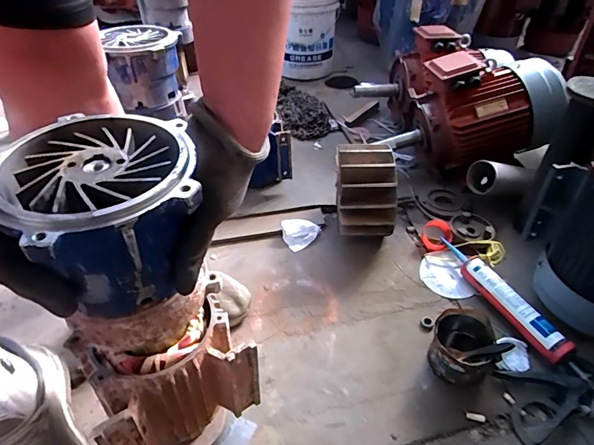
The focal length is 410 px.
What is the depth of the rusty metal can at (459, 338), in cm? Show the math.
Edge pixels: (463, 308), (463, 385)
Real size ≈ 13.4 cm
Size in pixels = 385 - 308 = 77 px
Depth = focal length · real size / size in pixels = 410 · 13.4 / 77 = 71.4 cm
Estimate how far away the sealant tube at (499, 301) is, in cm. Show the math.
Edge pixels: (440, 239), (567, 356)
Real size ≈ 34.9 cm
Size in pixels = √((567 - 440)² + (356 - 239)²) = 173 px
Depth = focal length · real size / size in pixels = 410 · 34.9 / 173 = 82.7 cm
